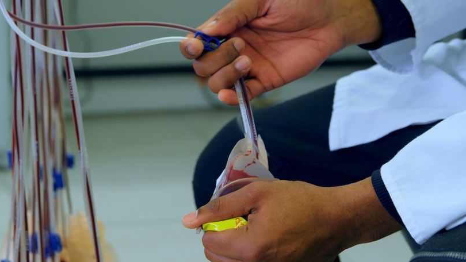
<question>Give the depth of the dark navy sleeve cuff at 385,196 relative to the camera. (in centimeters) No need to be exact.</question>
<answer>79 cm</answer>
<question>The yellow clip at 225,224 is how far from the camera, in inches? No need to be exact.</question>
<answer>31 in</answer>
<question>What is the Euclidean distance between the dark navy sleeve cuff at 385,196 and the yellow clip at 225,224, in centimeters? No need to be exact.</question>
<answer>13 cm</answer>
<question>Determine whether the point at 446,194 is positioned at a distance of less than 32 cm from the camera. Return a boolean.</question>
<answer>False</answer>
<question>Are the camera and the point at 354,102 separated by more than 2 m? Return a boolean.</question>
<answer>False</answer>
